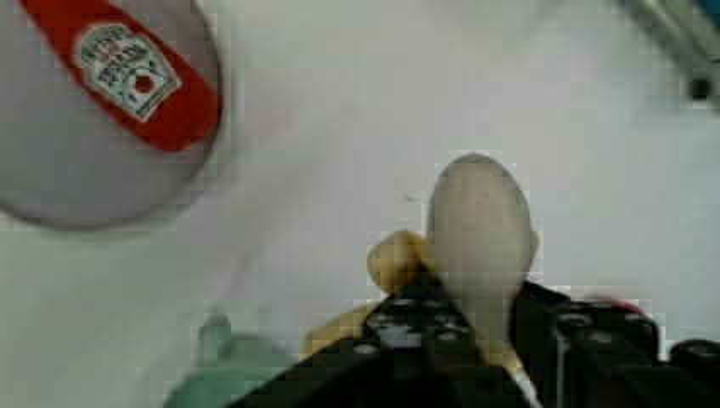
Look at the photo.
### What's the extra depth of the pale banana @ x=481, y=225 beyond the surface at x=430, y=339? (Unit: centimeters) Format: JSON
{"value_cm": 5.7}

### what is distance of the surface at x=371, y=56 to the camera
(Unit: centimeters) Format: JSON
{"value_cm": 42.0}

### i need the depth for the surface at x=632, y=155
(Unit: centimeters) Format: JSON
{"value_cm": 42.1}

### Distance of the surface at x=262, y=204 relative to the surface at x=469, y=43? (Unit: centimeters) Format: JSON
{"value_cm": 21.1}

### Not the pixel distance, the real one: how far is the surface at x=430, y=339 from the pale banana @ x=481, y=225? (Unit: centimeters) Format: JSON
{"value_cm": 6.5}

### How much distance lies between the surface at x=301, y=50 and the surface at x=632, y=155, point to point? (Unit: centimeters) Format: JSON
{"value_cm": 27.9}

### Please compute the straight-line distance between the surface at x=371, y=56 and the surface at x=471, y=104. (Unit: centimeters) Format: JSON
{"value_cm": 8.9}

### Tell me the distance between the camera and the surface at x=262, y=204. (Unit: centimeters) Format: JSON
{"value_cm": 42.2}

